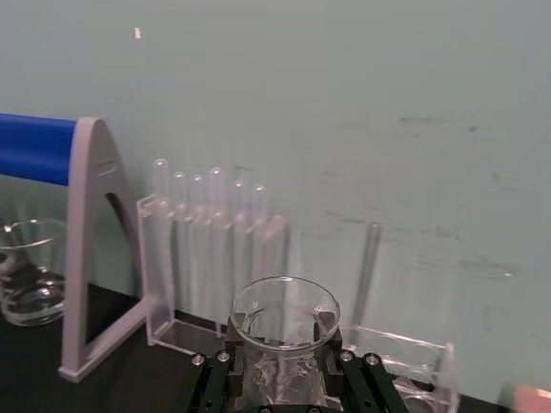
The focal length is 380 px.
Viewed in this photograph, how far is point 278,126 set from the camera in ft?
1.271

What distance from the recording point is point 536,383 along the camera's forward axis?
37.3 centimetres

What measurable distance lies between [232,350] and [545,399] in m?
0.347

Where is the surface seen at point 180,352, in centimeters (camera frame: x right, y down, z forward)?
(-11.3, 17.4, 44.0)

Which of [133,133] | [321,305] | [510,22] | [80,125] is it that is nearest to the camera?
[321,305]

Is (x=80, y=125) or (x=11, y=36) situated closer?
(x=80, y=125)

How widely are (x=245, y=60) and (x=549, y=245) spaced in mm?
328

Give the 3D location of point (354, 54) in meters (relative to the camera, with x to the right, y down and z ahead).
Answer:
(0.071, -0.137, 0.340)

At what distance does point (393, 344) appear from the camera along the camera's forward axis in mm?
407

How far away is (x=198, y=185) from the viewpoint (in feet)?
1.247

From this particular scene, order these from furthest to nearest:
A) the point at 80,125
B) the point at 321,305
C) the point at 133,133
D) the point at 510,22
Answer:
the point at 133,133 → the point at 80,125 → the point at 510,22 → the point at 321,305

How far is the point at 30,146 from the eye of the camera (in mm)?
393

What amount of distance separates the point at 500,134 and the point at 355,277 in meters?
0.194

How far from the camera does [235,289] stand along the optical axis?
18.56 inches

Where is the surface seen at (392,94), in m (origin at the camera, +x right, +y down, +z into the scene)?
(0.104, -0.100, 0.339)

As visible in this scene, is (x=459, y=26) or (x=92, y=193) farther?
(x=92, y=193)

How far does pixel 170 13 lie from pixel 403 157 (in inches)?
11.12

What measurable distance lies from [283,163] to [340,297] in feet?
0.537

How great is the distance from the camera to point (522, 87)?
303 mm

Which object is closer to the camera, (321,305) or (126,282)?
(321,305)

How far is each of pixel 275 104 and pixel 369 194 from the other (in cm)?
13.1

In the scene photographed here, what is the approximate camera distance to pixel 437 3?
30.6 centimetres

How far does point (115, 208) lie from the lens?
0.429m
